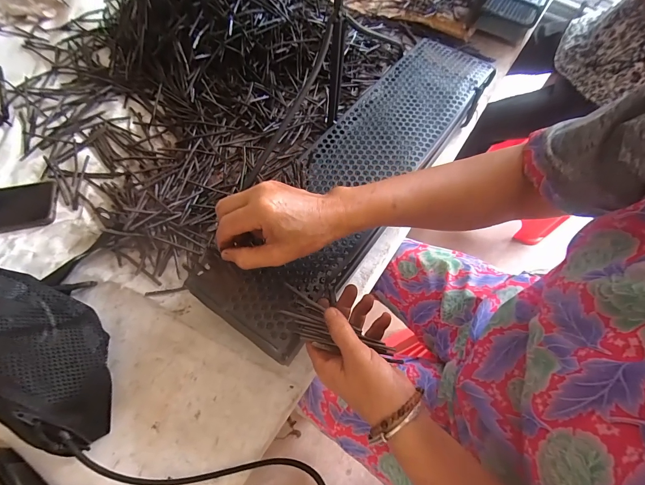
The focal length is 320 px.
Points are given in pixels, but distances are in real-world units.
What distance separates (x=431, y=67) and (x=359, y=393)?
1.774 feet

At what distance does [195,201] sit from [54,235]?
20.0 cm

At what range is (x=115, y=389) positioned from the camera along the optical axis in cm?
36.9

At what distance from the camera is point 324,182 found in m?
0.418

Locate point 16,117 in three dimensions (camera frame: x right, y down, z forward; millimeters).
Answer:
(-529, -216, 551)

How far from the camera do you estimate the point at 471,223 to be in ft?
1.158

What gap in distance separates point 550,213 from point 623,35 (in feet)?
2.493

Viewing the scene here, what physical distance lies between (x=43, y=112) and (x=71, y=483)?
1.905ft

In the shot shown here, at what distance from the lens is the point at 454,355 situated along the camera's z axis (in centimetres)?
42.8

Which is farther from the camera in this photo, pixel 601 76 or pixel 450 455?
pixel 601 76

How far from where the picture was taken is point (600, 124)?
0.243 meters

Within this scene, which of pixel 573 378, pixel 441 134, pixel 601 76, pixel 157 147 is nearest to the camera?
pixel 573 378

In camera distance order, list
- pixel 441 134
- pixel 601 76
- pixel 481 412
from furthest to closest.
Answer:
1. pixel 601 76
2. pixel 441 134
3. pixel 481 412

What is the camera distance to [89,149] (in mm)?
528

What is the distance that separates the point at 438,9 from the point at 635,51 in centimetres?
45.6

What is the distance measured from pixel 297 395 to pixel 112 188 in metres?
0.412

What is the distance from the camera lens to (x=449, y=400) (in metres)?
0.383

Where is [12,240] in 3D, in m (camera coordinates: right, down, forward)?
(-0.438, -0.003, 0.449)

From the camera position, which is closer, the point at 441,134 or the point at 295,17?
the point at 441,134

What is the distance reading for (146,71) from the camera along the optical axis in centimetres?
59.1

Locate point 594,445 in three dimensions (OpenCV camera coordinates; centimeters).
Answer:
(17.8, 13.3, 20.4)

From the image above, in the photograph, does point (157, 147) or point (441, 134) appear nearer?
point (441, 134)

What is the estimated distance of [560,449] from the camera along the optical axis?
220 millimetres
